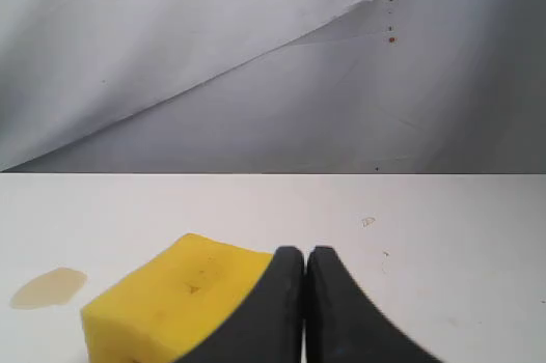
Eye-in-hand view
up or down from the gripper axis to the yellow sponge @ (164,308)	down
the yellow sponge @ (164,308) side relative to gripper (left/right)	left
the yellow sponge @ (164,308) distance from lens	14.0 inches
